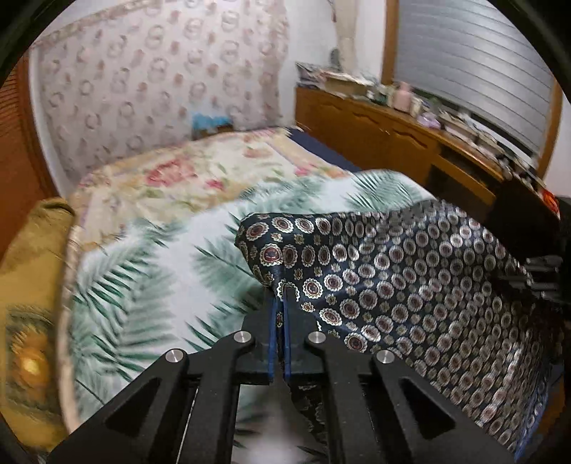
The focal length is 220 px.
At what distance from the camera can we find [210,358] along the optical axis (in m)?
0.063

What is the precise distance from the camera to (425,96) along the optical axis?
1.160 meters

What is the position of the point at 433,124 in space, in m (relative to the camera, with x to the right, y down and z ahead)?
(1.008, -0.766, 1.038)

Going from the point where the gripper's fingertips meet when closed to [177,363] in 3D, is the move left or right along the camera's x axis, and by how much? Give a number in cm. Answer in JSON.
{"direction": "left", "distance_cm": 3.3}

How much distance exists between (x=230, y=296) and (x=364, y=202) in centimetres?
22.6

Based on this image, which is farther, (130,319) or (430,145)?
(430,145)

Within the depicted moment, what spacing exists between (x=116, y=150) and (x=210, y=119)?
0.868 metres

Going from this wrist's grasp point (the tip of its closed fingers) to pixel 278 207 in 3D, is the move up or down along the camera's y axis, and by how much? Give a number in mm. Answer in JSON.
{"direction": "up", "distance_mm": 76}

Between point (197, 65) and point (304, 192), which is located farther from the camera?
point (197, 65)

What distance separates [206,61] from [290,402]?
2069 millimetres

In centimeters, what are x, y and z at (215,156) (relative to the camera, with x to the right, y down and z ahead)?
(-32.3, -42.1, 102.5)

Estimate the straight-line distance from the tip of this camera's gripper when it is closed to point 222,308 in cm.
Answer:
7.3

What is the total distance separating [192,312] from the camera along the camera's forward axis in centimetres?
17.4

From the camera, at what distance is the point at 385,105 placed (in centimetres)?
137.3

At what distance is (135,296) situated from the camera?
0.177m

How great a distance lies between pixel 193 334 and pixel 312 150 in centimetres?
112.8

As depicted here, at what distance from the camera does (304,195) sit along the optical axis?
29.9 centimetres

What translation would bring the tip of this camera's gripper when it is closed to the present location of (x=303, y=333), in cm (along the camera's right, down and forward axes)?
(1.0, 0.2, -4.9)

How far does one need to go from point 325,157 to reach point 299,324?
3.546 feet

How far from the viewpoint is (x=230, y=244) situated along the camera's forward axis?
229mm

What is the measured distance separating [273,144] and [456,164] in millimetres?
1101

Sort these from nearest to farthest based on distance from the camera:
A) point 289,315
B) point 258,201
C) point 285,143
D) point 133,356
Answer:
point 289,315 < point 133,356 < point 258,201 < point 285,143

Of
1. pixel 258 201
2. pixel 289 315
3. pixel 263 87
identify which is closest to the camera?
pixel 289 315

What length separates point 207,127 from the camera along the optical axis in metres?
1.561

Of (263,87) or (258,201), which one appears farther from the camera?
(263,87)

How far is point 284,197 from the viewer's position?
0.293m

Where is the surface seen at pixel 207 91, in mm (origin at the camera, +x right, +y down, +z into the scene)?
(-610, -1262, 1488)
